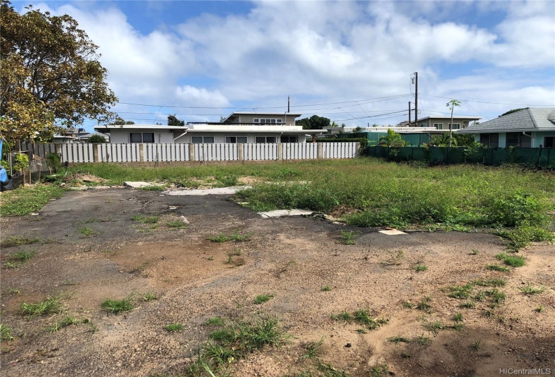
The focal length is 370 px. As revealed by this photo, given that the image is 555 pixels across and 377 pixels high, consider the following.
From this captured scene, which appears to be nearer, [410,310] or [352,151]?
[410,310]

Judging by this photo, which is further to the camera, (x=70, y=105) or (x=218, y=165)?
(x=218, y=165)

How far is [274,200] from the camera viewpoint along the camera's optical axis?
9.50 m

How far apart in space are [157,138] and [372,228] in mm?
22786

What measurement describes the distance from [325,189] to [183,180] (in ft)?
24.4

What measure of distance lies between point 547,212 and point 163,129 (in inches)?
934

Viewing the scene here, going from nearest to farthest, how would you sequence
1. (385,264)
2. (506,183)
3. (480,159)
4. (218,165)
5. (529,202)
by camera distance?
(385,264), (529,202), (506,183), (480,159), (218,165)

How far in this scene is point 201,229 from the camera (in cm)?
690

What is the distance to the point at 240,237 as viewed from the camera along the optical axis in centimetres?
610

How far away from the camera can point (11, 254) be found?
200 inches

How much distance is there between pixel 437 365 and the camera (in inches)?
102

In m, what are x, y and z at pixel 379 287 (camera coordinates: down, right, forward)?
(1.06, 1.09, 3.98)

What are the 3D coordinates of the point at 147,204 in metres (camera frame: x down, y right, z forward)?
(0.43, -3.35, 9.64)

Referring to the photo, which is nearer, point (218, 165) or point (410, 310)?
point (410, 310)

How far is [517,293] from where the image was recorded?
3736 mm

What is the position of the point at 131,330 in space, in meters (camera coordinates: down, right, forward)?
(1.17, -1.20, 3.08)

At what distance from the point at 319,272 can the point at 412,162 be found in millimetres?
19033

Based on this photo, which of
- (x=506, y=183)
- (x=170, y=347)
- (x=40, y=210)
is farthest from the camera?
(x=506, y=183)

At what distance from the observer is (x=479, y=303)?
11.6 ft

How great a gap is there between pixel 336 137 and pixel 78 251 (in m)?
41.5

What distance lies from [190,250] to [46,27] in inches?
558

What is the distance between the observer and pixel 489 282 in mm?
4043

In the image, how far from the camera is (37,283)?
4.03 meters
